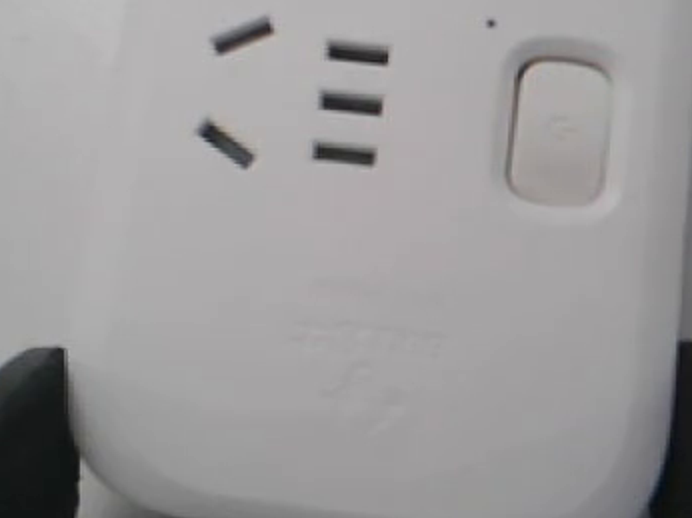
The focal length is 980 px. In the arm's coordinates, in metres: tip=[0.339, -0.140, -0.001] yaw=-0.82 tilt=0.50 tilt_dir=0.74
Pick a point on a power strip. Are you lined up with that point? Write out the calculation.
Power strip: pixel (385, 279)
Spot straight below the gripper: (372, 456)
Error right in the image: about 0.001 m
Error up in the image: about 0.021 m
Image right, in the arm's axes = (cos(yaw), sin(yaw)) = (cos(-0.82), sin(-0.82)) = (0.682, -0.731)
Image up, in the arm's axes = (-sin(yaw), cos(yaw)) = (0.731, 0.682)
Move = error right * image right + error up * image up = 0.001 * (0.682, -0.731) + 0.021 * (0.731, 0.682) = (0.016, 0.014) m
Target = tip + move = (0.339, -0.140) + (0.016, 0.014) = (0.355, -0.126) m
Length of the move = sqrt(0.016^2 + 0.014^2) = 0.021 m
Lined up (within 0.02 m)? 0.021 >= 0.02, so no
